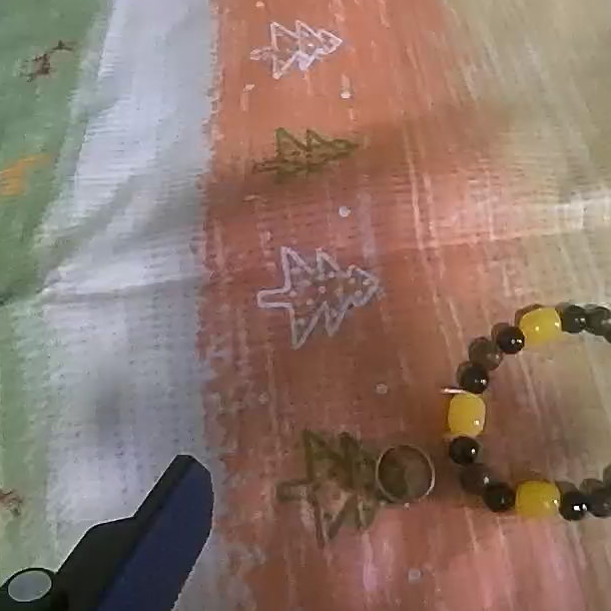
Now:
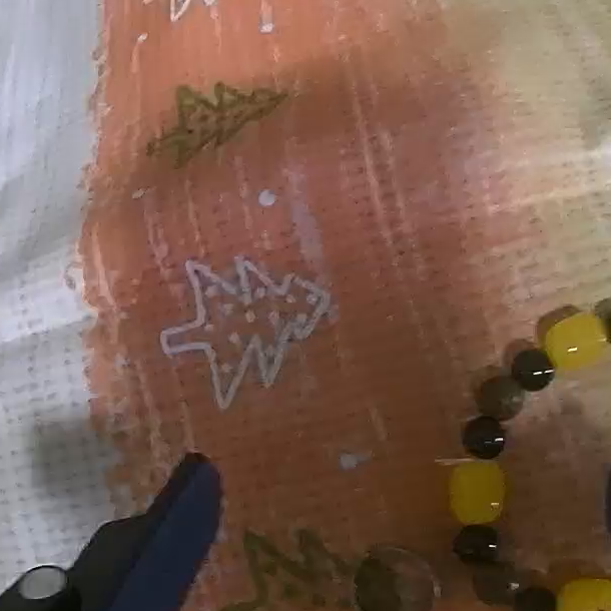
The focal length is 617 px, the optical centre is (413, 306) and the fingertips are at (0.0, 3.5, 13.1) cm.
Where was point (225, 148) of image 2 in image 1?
[316, 175]
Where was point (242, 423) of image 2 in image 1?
[310, 358]
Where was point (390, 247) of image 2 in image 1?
[422, 255]
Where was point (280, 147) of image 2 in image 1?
[356, 179]
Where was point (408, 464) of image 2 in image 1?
[421, 394]
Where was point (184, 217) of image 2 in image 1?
[284, 217]
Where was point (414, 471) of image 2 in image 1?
[425, 399]
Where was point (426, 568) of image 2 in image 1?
[427, 465]
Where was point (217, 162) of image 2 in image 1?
[310, 184]
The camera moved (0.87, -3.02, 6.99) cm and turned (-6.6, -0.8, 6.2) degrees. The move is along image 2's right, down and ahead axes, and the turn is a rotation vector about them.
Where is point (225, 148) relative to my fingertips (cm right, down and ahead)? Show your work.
Match in image 1: (316, 175)
Lens distortion: too large to triangulate
Depth by eye ≈ 15.2 cm
Right of the camera ≈ -4.9 cm
Down from the camera ≈ -4.1 cm
Offset = (right, down, depth) − fingertips = (-4.9, -4.1, 15.2) − (0.0, 3.5, 13.1) = (-4.9, -7.6, 2.1) cm
Between the fingers? no
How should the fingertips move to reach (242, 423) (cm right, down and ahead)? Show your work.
Match in image 1: (310, 358)
Lens distortion: small
Without the rotation = (310, 358) rotated by (6.6, 0.8, -6.2) degrees = (322, 297)
Shift in y = 297 − 423 = -126 px
Pixels from centre = 297 − 306 = -9 px
Depth = (focal length × move down − pixels from centre × move ahead) / shift = (617 × (-3.02) − (-9) × 6.99) / (-126) = (-1863.34 − (-62.91)) / (-126) = -1800.43 / (-126) = 14.3 cm
Right of the camera ≈ -4.1 cm
Down from the camera ≈ 2.8 cm
Offset = (right, down, depth) − fingertips = (-4.1, 2.8, 14.3) − (0.0, 3.5, 13.1) = (-4.1, -0.7, 1.2) cm
Between the fingers? maybe
